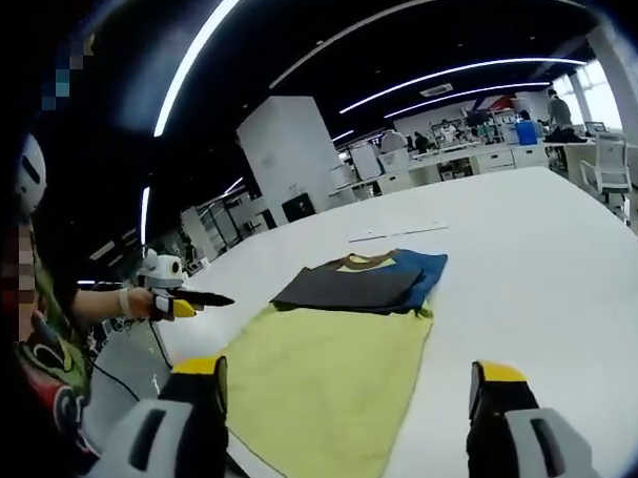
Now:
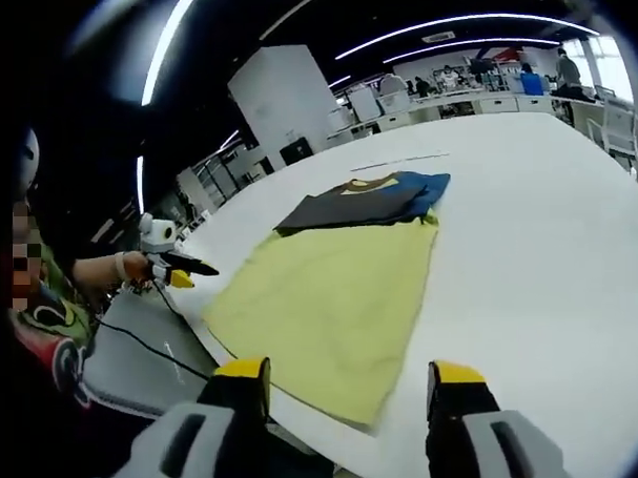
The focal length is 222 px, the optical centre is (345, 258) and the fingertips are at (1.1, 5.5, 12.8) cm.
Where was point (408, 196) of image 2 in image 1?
[404, 285]
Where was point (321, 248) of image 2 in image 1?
[316, 331]
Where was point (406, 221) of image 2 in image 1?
[401, 312]
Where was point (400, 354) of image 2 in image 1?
[388, 450]
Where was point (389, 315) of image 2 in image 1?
[379, 412]
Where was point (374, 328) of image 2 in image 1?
[364, 423]
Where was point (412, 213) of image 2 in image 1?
[407, 305]
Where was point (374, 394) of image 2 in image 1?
out of view
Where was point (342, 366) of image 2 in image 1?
[332, 456]
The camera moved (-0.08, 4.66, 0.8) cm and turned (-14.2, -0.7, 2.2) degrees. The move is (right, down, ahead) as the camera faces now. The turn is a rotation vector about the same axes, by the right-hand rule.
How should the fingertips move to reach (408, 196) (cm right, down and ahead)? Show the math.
Match in image 1: (404, 285)
Lens distortion: too large to triangulate
Depth by eye: about 32.3 cm
Right of the camera: about 9.6 cm
Down from the camera: about -9.5 cm
From the fingertips = (right, down, depth) - fingertips = (9.6, -9.5, 32.3) - (1.1, 5.5, 12.8) = (8.5, -15.0, 19.5) cm
Would closing now pinch that exact spot? no
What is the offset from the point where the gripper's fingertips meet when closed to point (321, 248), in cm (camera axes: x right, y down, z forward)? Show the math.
Match in image 1: (316, 331)
Lens distortion: too large to triangulate
Depth by eye: about 33.5 cm
Right of the camera = (x - centre x) * depth / focal length = (321 - 345) * 33.5 / 222 = -3.6 cm
Down from the camera = (y - centre y) * depth / focal length = (248 - 258) * 33.5 / 222 = -1.5 cm
From the fingertips = (right, down, depth) - fingertips = (-3.6, -1.5, 33.5) - (1.1, 5.5, 12.8) = (-4.7, -7.0, 20.7) cm
Would closing now pinch that exact spot? no
